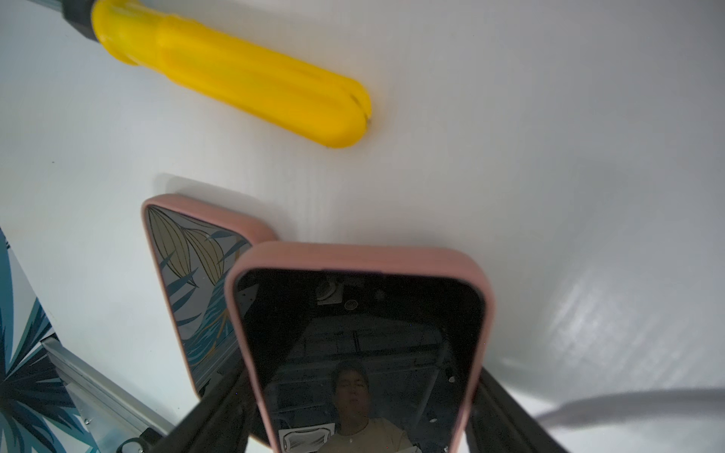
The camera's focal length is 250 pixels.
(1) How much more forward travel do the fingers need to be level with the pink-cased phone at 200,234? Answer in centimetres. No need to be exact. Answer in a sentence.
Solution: Measured along the approach axis, the fingertips are short of the pink-cased phone at 200,234 by 3 cm.
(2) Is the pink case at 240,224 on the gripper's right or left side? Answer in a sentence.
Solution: The pink case at 240,224 lies to the gripper's left.
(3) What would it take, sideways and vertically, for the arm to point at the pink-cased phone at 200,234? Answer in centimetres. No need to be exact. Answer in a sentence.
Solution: The lateral and vertical move bringing the gripper in line with the pink-cased phone at 200,234 is 7 cm to the left and 3 cm up.
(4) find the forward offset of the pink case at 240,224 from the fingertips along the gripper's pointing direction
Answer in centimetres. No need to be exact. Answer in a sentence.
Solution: The gripper's remaining advance to be level with the pink case at 240,224 is 3 cm.
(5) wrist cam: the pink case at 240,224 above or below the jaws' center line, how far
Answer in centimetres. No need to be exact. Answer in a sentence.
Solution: In the wrist view, the vertical jog that puts the tool tip in line with the pink case at 240,224 is 4 cm up.
